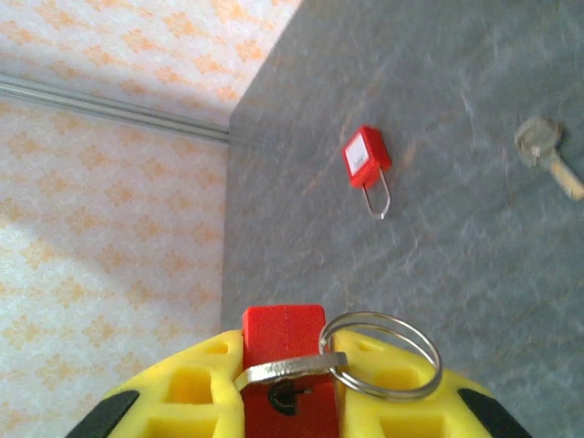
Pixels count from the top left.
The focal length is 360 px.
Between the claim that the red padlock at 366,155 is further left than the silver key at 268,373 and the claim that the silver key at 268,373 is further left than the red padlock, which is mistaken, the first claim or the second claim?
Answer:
the first claim
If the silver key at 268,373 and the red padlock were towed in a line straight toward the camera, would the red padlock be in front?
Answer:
no
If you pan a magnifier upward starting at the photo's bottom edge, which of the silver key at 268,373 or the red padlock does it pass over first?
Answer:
the silver key
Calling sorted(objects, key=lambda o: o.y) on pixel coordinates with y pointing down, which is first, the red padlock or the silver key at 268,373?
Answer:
the red padlock
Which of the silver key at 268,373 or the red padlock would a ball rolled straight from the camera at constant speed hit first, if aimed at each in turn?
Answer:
the silver key
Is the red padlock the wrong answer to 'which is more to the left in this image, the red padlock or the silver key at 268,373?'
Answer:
yes
